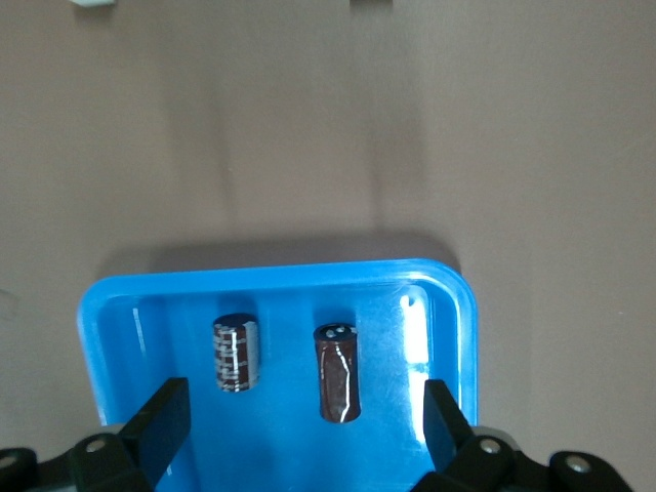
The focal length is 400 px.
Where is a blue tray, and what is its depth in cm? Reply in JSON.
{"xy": [262, 438], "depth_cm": 30.7}
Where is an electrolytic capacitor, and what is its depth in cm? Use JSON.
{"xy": [236, 330], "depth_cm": 25.9}
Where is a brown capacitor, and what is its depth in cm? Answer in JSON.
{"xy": [335, 340], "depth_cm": 25.0}
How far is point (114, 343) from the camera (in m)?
0.281
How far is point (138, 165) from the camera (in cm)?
27.1
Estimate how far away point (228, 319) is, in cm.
27.5
